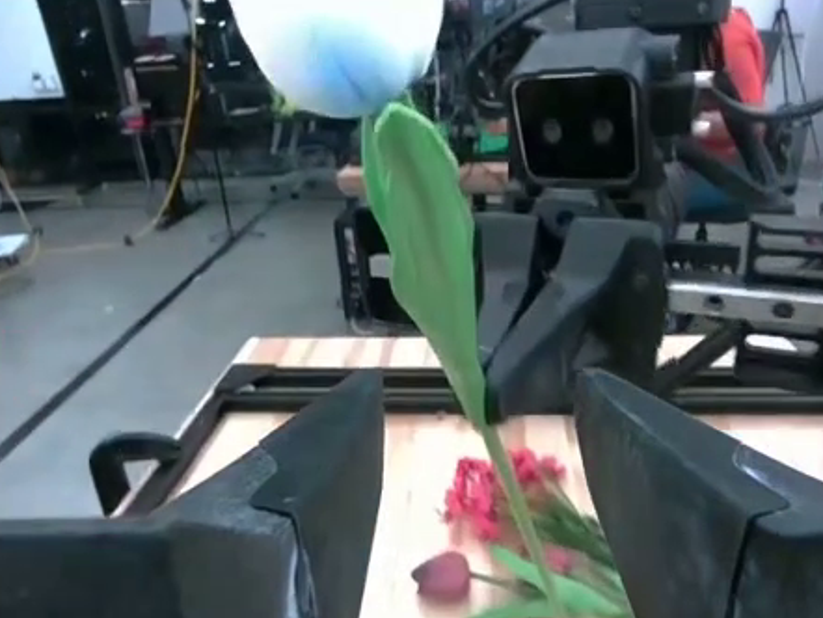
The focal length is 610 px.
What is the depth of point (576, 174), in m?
0.228
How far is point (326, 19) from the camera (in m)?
0.100
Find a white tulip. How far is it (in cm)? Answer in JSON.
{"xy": [337, 12], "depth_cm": 10.0}
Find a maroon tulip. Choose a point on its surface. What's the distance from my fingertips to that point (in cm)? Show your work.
Where the fingertips would meet: at (480, 399), depth ≈ 11.0 cm
Maroon tulip: at (442, 576), depth ≈ 49.1 cm
Ahead = object depth − fingertip depth = 49.1 − 11.0 = 38.1 cm
Right of the fingertips ≈ 0.4 cm
Down from the fingertips ≈ 21.2 cm
Distance = √(ahead² + right² + down²) = √(38.1² + 0.4² + 21.2²) = 43.6 cm
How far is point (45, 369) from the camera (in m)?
2.542
